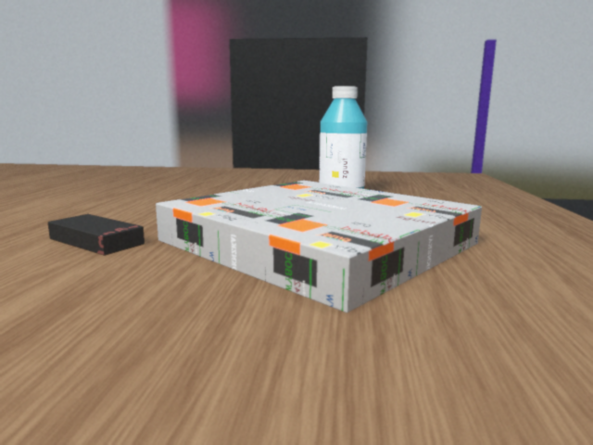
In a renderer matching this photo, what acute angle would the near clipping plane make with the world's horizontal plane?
~76°
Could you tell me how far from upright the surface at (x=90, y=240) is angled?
~0°
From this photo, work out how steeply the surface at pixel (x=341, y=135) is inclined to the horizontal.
~89°
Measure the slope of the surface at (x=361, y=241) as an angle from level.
~0°
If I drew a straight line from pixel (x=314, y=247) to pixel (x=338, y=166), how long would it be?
~30 cm
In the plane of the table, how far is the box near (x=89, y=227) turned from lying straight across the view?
~34°
